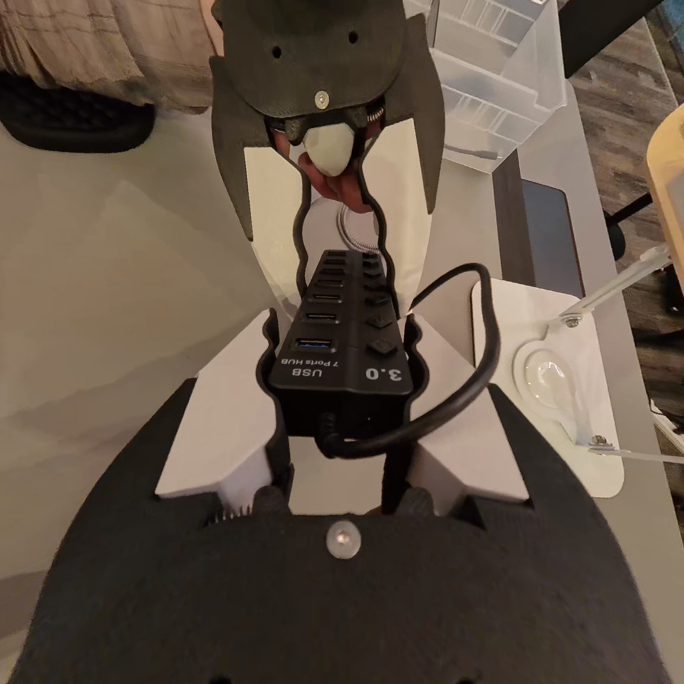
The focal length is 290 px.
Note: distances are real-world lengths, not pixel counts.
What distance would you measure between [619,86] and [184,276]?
3.470 m

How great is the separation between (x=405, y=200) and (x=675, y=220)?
0.623ft

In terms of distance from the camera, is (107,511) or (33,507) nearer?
(107,511)

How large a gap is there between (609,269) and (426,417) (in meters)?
0.483

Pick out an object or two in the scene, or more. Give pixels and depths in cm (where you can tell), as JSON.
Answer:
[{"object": "grey table", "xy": [111, 296], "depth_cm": 25.0}, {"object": "white braided cable", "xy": [344, 229]}, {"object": "clear plastic bin", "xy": [492, 74]}, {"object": "hub", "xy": [340, 333], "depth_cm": 11.1}]

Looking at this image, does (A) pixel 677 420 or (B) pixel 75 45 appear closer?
(B) pixel 75 45

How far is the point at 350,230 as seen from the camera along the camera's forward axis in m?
0.322

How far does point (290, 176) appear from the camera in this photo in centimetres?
13.3

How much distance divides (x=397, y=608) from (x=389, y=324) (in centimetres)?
9.0

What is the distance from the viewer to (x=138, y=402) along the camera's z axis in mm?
231

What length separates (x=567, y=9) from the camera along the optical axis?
2.885ft

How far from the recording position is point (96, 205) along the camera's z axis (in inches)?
10.60

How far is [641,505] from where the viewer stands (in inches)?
11.74

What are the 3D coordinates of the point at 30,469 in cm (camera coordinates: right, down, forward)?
(-22.2, 9.1, 20.5)

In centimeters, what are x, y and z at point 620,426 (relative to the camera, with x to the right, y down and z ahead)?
(31.2, 9.5, 32.1)

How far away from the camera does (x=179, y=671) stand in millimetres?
37

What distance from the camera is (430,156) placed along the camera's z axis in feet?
0.426

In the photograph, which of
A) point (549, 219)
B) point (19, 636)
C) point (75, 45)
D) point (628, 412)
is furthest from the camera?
point (549, 219)
